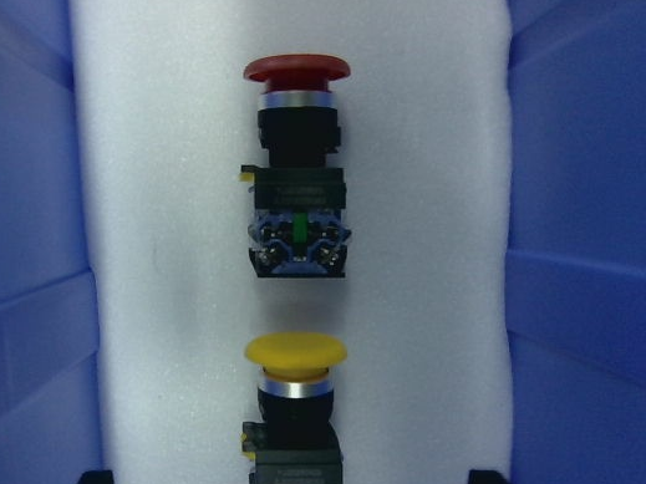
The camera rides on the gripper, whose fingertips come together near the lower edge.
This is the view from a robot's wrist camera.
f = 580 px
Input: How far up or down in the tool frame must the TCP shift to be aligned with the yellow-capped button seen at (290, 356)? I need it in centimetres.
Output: up: 2.2 cm
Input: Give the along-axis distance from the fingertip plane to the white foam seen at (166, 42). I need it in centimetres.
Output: 8.4 cm
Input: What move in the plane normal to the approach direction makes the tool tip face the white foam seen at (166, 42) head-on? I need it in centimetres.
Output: left: 4.7 cm, up: 14.1 cm
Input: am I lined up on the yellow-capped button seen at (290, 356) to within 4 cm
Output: yes
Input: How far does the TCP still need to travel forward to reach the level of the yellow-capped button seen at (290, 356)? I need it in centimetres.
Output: 5.1 cm
